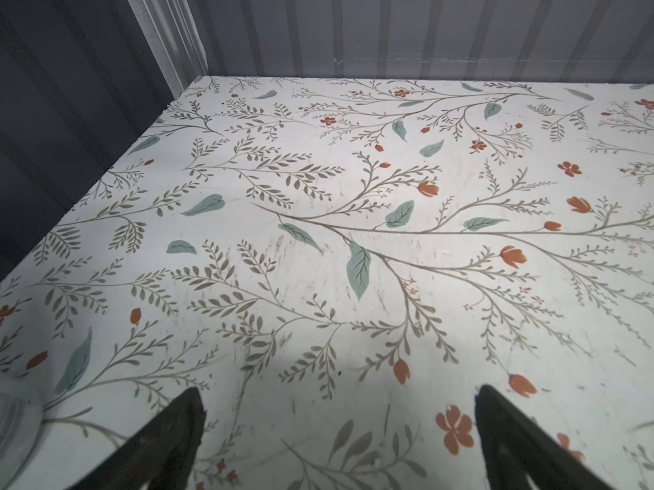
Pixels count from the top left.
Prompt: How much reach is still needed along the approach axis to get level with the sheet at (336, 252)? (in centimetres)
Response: 10.0

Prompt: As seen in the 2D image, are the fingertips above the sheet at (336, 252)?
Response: no

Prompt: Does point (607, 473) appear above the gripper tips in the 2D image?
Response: no

